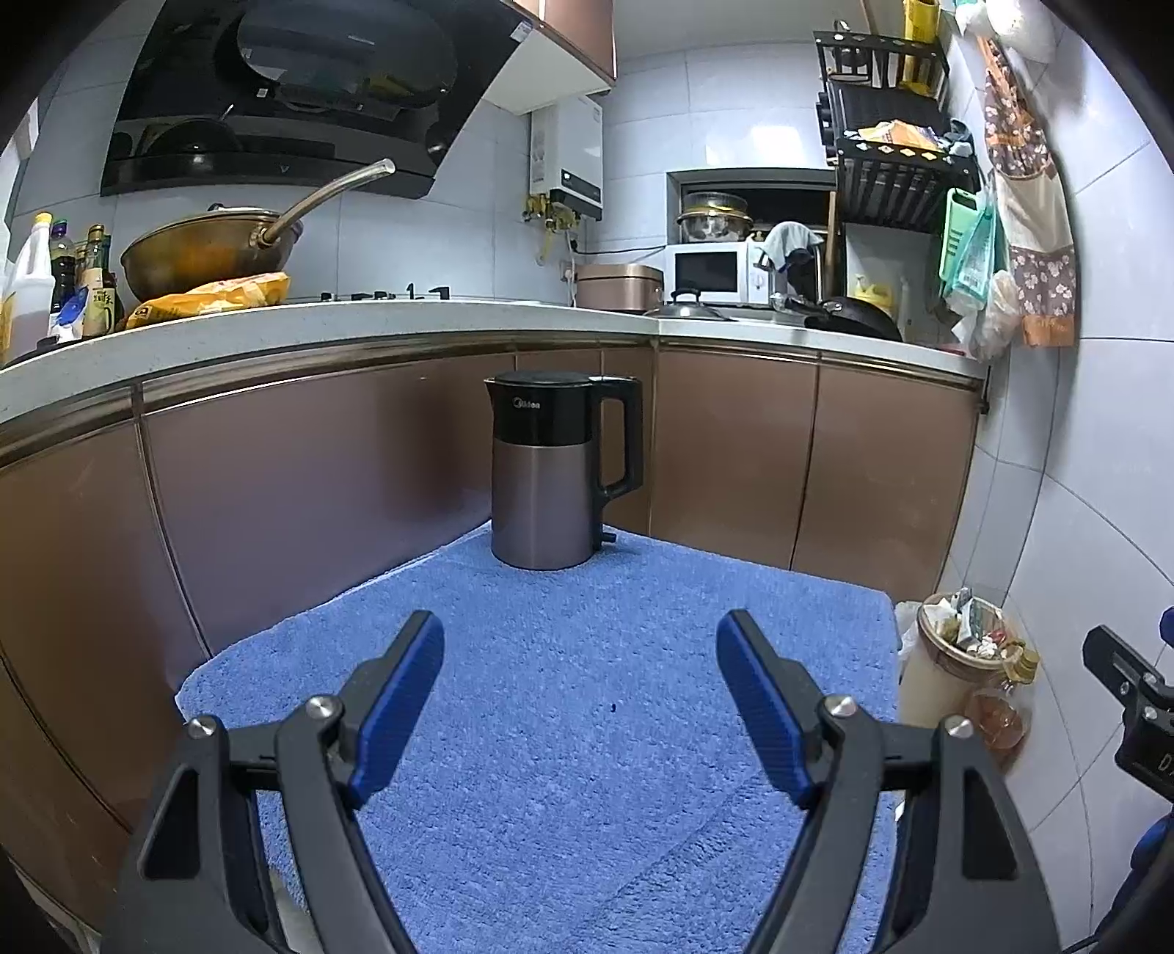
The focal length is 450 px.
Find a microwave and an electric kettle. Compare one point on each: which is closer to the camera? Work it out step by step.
Microwave: pixel (712, 274), depth ≈ 151.3 cm
Electric kettle: pixel (558, 470), depth ≈ 54.6 cm
Depths: 54.6 < 151.3
Closer to the camera: electric kettle
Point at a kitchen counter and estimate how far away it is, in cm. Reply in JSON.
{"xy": [367, 331], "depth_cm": 45.9}
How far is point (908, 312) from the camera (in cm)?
114.5
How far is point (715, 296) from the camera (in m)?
1.52
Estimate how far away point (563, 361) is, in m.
0.83
